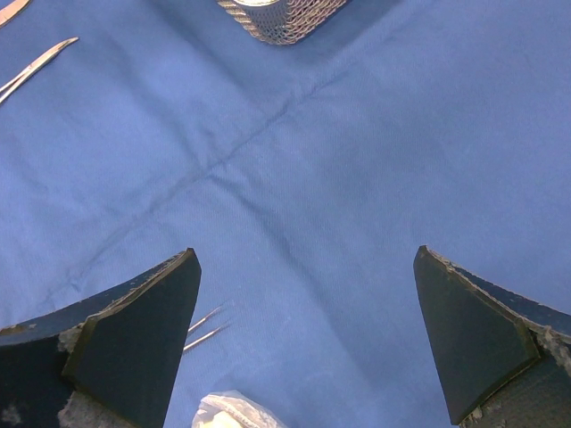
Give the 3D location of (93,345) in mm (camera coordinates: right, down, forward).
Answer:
(-38, 26, 79)

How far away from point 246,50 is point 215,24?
34 mm

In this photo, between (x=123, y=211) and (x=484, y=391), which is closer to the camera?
(x=484, y=391)

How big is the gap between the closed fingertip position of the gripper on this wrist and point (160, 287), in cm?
5.7

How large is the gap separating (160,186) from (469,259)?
0.731 feet

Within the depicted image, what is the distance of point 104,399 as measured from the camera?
83 millimetres

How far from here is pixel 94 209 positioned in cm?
29.3

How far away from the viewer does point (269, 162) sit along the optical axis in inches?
10.94

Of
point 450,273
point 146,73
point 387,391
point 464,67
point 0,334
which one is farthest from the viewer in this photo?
point 146,73

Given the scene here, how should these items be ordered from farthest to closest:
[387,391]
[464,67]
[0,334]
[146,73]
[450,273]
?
1. [146,73]
2. [464,67]
3. [387,391]
4. [450,273]
5. [0,334]

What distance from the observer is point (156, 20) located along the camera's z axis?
308 millimetres

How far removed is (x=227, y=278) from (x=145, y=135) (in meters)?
0.12

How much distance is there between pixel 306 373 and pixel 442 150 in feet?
0.58

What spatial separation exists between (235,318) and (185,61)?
0.20m

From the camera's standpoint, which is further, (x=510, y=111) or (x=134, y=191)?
(x=134, y=191)

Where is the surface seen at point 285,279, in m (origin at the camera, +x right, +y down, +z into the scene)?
(0.001, 0.045, 0.265)

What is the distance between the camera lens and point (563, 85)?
25.5 centimetres

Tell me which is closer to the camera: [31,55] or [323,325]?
[323,325]

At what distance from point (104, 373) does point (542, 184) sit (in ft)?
0.90

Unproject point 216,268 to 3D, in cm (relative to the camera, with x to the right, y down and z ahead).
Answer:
(-4.8, 3.8, 27.3)

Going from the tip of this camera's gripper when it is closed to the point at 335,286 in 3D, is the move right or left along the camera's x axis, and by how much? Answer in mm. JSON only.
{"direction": "right", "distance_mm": 26}

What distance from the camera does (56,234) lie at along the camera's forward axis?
0.967ft

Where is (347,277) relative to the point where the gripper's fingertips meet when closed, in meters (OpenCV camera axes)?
(0.034, 0.026, 0.109)

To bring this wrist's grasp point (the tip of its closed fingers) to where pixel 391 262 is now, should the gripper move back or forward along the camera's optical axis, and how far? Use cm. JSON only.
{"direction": "forward", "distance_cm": 10.7}

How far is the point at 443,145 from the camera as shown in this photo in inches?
10.30

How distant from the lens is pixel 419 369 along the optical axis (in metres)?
0.24

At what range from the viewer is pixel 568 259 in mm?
239
